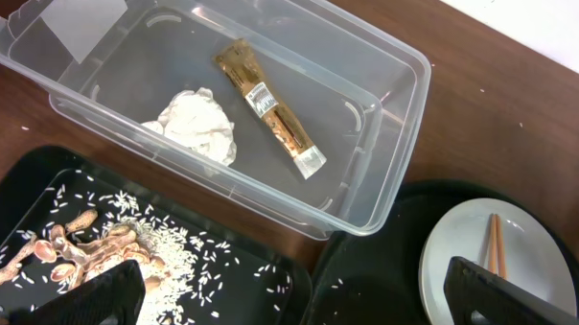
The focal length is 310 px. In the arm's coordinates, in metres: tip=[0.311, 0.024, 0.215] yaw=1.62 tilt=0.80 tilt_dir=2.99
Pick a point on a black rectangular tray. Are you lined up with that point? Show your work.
Black rectangular tray: at (50, 168)
Going straight down, the gripper lands at: (248, 270)
Offset right in the image ≈ -0.186 m
Offset up in the image ≈ 0.087 m
Image right, in the arm's axes = (cos(yaw), sin(yaw)) = (cos(1.62), sin(1.62)) = (-0.049, 0.999)
Image up, in the arm's axes = (-sin(yaw), cos(yaw)) = (-0.999, -0.049)
Move = offset right × image right + offset up × image up = -0.186 × (-0.049, 0.999) + 0.087 × (-0.999, -0.049) = (-0.078, -0.190) m
New position = tip + move = (0.311, 0.024) + (-0.078, -0.190) = (0.233, -0.166) m
Length of the move = √((-0.078)² + (-0.190)²) = 0.205 m
Lined up (within 0.02 m)? 0.205 ≥ 0.02, so no
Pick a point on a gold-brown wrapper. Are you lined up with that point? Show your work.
Gold-brown wrapper: at (237, 62)
Going straight down, the gripper lands at: (248, 270)
Offset right in the image ≈ -0.026 m
Offset up in the image ≈ 0.214 m
Image right, in the arm's axes = (cos(yaw), sin(yaw)) = (cos(1.62), sin(1.62)) = (-0.049, 0.999)
Image up, in the arm's axes = (-sin(yaw), cos(yaw)) = (-0.999, -0.049)
Move = offset right × image right + offset up × image up = -0.026 × (-0.049, 0.999) + 0.214 × (-0.999, -0.049) = (-0.213, -0.036) m
New position = tip + move = (0.311, 0.024) + (-0.213, -0.036) = (0.098, -0.012) m
Length of the move = √((-0.213)² + (-0.036)²) = 0.216 m
Lined up (within 0.02 m)? 0.216 ≥ 0.02, so no
